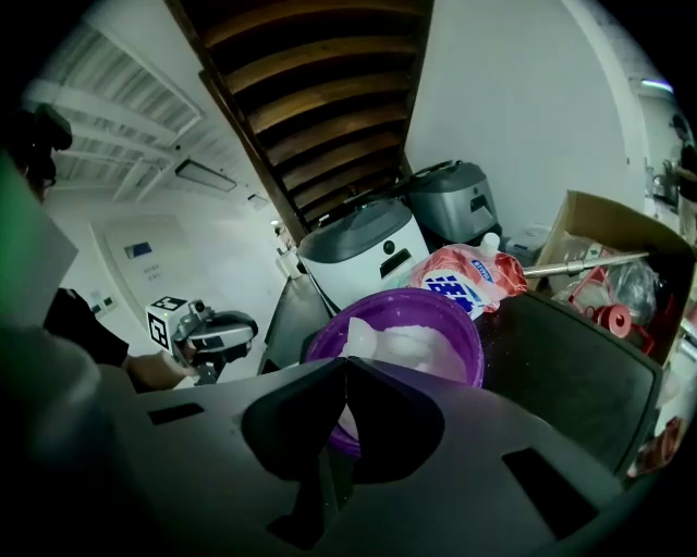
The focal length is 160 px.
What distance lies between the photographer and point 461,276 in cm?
23.4

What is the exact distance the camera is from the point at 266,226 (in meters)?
4.564

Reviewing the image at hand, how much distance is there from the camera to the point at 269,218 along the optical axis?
172.58 inches

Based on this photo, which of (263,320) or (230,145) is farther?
(263,320)

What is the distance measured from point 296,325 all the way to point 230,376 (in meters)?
1.128

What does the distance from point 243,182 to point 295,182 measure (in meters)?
2.505

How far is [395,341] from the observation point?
206 mm

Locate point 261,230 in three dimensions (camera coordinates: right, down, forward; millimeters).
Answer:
(-2345, -1312, 4200)

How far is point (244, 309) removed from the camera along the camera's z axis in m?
2.139

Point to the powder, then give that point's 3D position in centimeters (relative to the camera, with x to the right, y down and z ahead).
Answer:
[419,346], at (9.1, 8.6, 18.4)

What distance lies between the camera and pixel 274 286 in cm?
349.9

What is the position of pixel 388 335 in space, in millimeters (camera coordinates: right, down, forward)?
(59, 82, 218)

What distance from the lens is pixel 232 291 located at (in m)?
2.067

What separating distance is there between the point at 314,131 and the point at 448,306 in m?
1.376

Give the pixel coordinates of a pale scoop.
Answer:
(365, 346)

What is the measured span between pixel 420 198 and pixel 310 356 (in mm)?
996

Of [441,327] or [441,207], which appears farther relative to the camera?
[441,207]

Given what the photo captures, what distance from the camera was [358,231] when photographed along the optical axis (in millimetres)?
564

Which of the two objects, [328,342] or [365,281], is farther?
[365,281]
